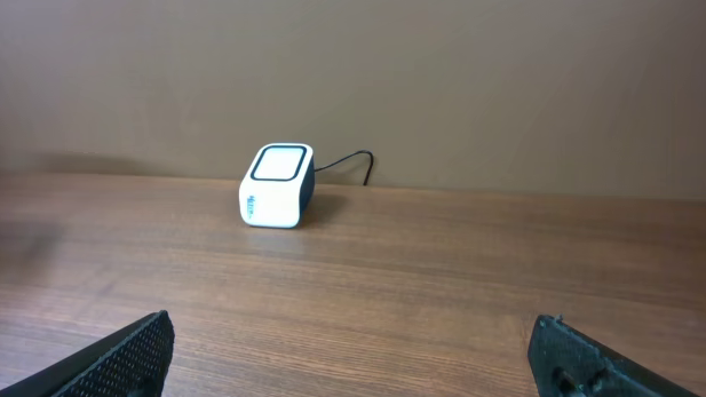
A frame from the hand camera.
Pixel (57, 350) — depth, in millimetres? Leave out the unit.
337
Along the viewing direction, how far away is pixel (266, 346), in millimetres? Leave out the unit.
333
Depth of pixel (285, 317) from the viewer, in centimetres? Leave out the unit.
36.3
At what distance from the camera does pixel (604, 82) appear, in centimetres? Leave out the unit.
50.4
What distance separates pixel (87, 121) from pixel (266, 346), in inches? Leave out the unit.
25.9
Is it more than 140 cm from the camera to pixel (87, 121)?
No
